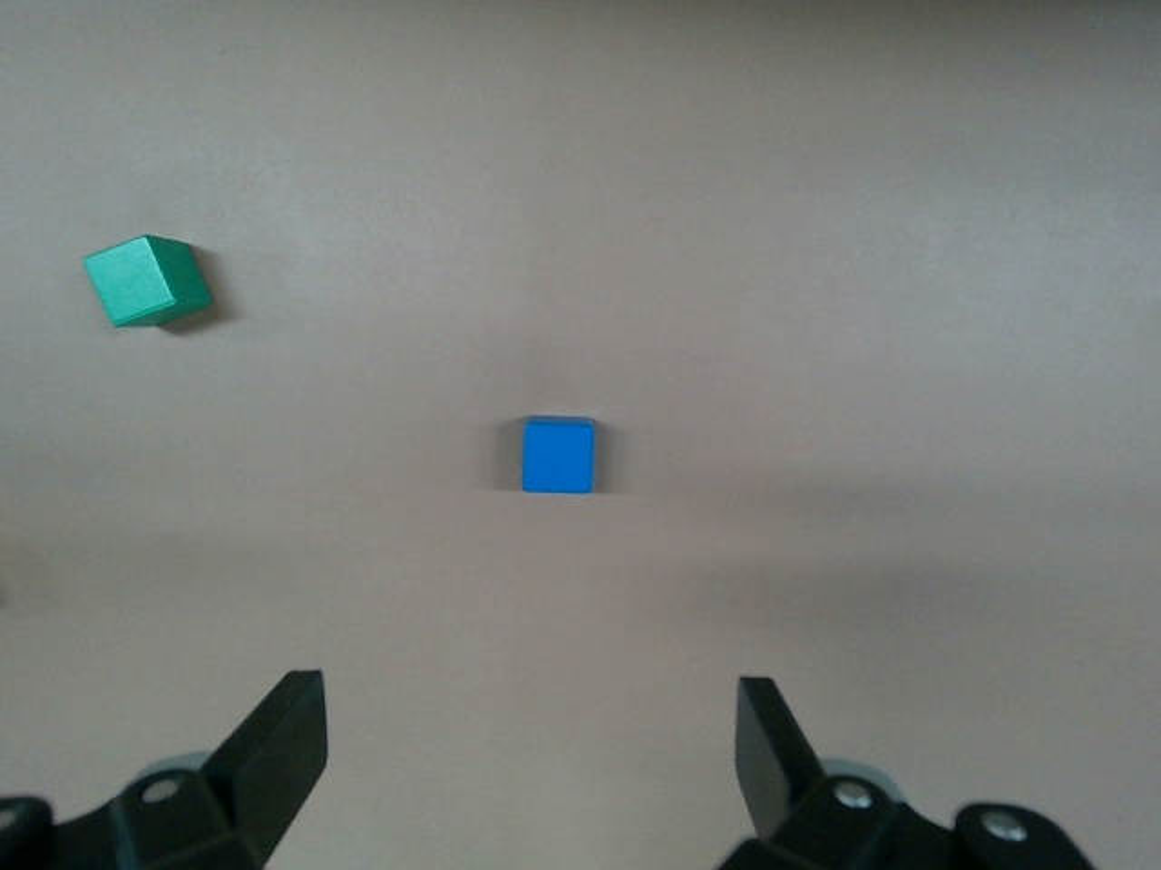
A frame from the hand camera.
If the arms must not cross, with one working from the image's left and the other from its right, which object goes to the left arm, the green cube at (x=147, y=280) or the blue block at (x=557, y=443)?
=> the green cube
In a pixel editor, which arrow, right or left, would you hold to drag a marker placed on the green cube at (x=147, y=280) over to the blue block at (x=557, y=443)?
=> right
